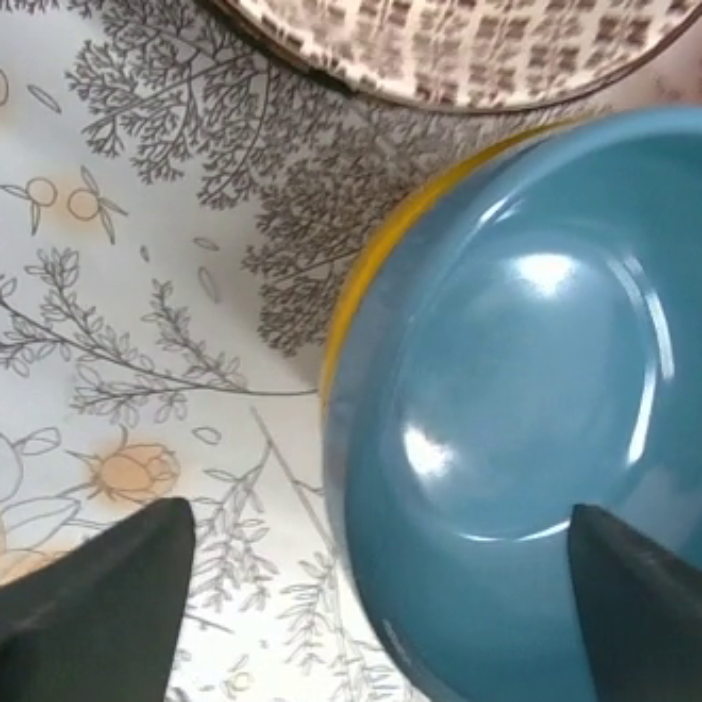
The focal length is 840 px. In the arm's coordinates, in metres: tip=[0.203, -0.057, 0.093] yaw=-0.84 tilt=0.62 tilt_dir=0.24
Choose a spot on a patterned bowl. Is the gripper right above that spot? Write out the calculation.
Patterned bowl: at (428, 5)
Spot straight below the gripper: (287, 400)
Error right in the image: about 0.021 m
Error up in the image: about 0.090 m
Image right, in the arm's axes = (cos(yaw), sin(yaw)) = (cos(-0.84), sin(-0.84)) = (0.667, -0.745)
Image up, in the arm's axes = (-sin(yaw), cos(yaw)) = (0.745, 0.667)
Move = error right * image right + error up * image up = 0.021 * (0.667, -0.745) + 0.090 * (0.745, 0.667) = (0.081, 0.044) m
Goal = tip + move = (0.203, -0.057) + (0.081, 0.044) = (0.284, -0.013) m
Distance to move = sqrt(0.081^2 + 0.044^2) = 0.092 m
Lined up (within 0.02 m)? 0.092 >= 0.02, so no
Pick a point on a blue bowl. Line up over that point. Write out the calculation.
Blue bowl: at (622, 324)
Spot straight below the gripper: (287, 400)
Error right in the image: about 0.064 m
Error up in the image: about 0.027 m
Image right, in the arm's axes = (cos(yaw), sin(yaw)) = (cos(-0.84), sin(-0.84)) = (0.667, -0.745)
Image up, in the arm's axes = (-sin(yaw), cos(yaw)) = (0.745, 0.667)
Move = error right * image right + error up * image up = 0.064 * (0.667, -0.745) + 0.027 * (0.745, 0.667) = (0.063, -0.030) m
Goal = tip + move = (0.203, -0.057) + (0.063, -0.030) = (0.266, -0.087) m
Distance to move = sqrt(0.063^2 + (-0.030)^2) = 0.070 m
Lined up before the move (within 0.02 m)? 0.070 >= 0.02, so no
